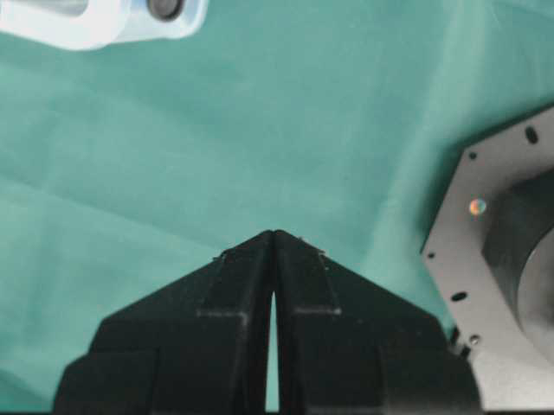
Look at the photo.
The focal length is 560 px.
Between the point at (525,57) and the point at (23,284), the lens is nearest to the point at (525,57).
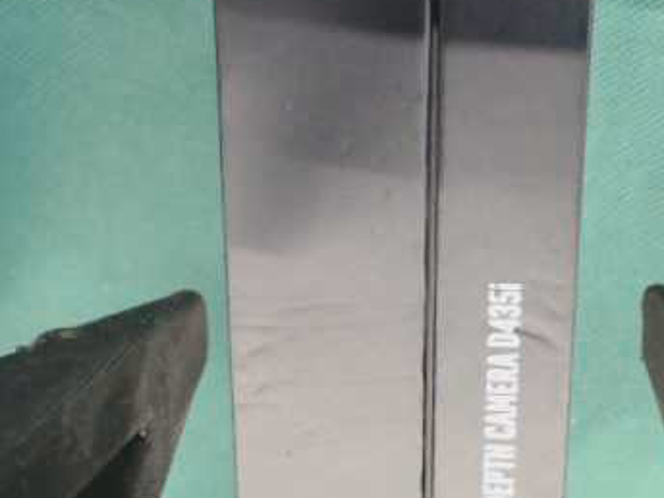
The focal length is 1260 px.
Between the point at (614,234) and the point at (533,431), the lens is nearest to the point at (533,431).
